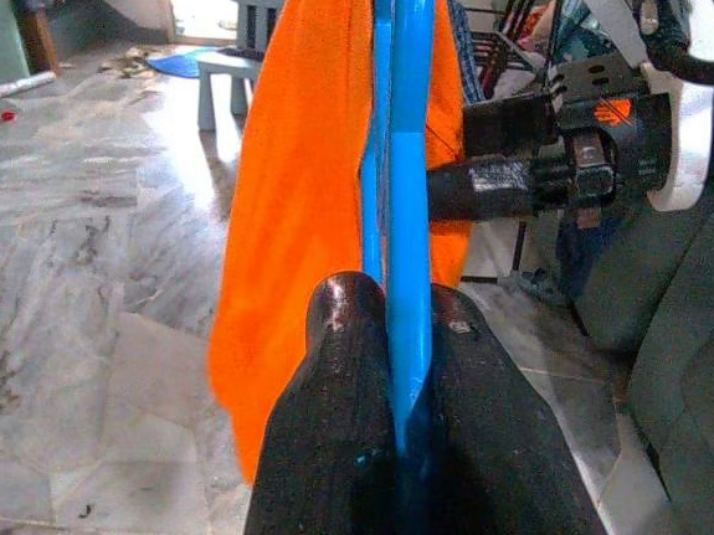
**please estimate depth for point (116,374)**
Approximately 39.6in

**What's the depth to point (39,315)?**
Approximately 43.7in

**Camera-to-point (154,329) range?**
Approximately 43.7in

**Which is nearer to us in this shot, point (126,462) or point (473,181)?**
Point (473,181)

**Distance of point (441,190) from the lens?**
Approximately 7.3in

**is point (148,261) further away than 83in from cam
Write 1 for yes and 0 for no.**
0

